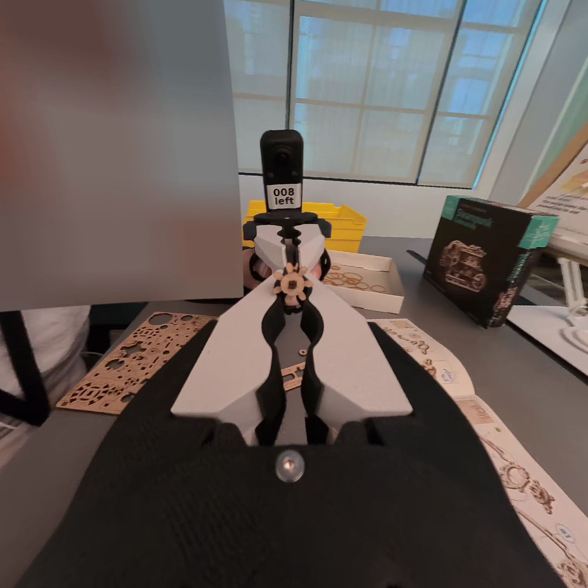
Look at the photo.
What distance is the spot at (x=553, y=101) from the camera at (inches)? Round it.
Somewhere near 91 in.

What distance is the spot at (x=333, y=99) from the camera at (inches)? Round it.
Somewhere near 98 in.

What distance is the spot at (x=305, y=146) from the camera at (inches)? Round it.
Somewhere near 105 in.

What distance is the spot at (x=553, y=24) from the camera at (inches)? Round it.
Somewhere near 89 in.

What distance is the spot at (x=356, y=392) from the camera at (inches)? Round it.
Somewhere near 3 in.

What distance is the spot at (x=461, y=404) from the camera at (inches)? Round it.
Somewhere near 10 in.

